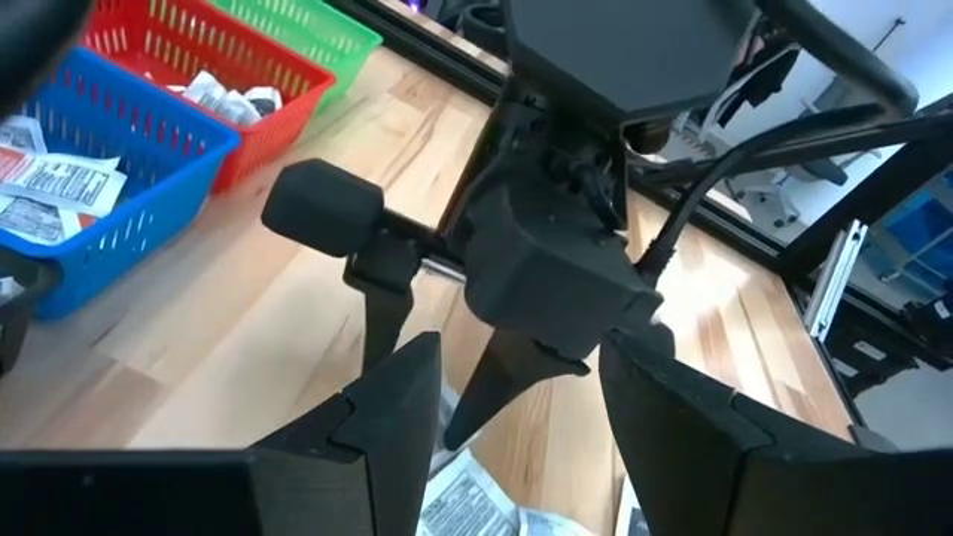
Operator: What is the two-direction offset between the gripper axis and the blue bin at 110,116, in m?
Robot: left by 0.201m, then up by 0.047m
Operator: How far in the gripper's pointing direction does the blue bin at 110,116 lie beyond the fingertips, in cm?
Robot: approximately 16.2cm
